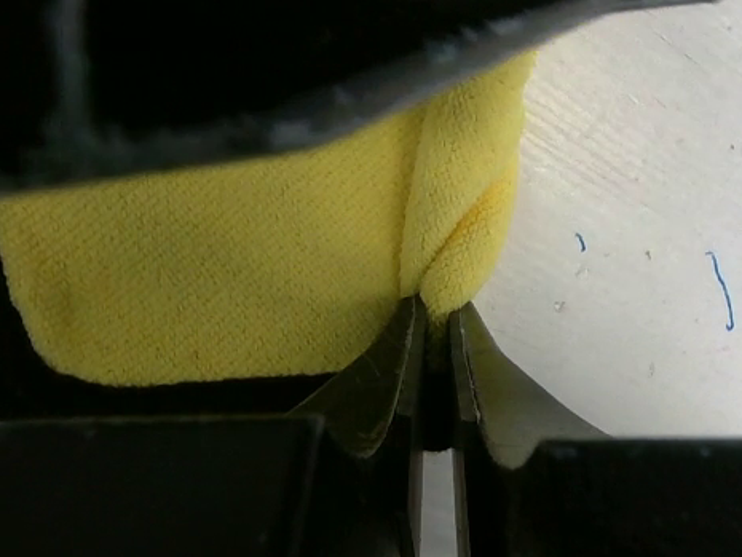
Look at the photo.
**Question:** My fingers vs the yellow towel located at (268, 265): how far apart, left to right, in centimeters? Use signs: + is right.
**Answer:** -3.7

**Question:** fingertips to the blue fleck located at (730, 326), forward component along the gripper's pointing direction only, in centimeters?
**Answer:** 1.2

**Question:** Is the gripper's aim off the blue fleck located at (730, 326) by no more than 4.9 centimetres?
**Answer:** nope

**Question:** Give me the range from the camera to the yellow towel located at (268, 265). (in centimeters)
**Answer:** 13.8

